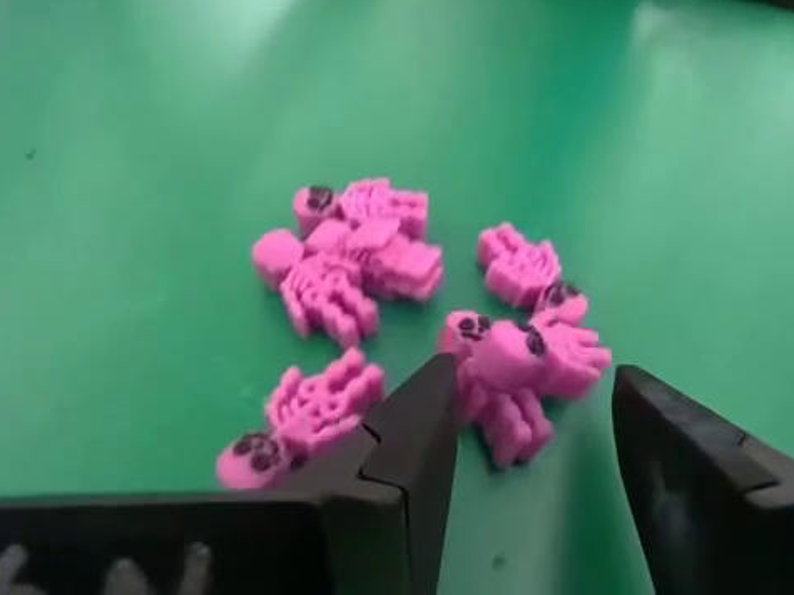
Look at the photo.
Question: Check whether the end effector's approach axis comes within 1 centimetre of the small pink plastic skeleton trinkets at column 403, row 266.
(A) No
(B) Yes
Answer: A

Question: Along the approach direction, how far is the small pink plastic skeleton trinkets at column 403, row 266 past the fingertips?
(A) 8.8 centimetres
(B) 4.2 centimetres
(C) 2.9 centimetres
(D) 6.1 centimetres
Answer: C

